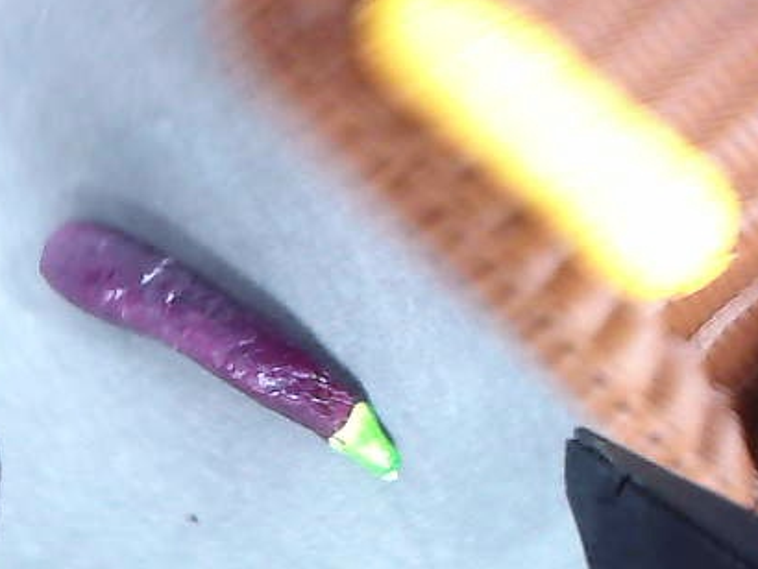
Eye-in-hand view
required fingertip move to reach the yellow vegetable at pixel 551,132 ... right: 3.4 in, up: 1.0 in and forward: 6.1 in
